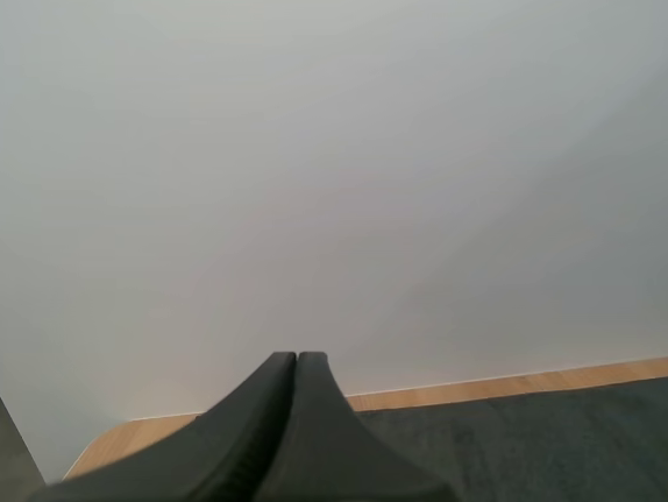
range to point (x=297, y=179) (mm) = 482
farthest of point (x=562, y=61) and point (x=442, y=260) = point (x=442, y=260)
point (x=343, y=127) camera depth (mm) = 461
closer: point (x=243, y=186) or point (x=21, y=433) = point (x=243, y=186)
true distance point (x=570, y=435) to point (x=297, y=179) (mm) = 390
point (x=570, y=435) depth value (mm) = 456
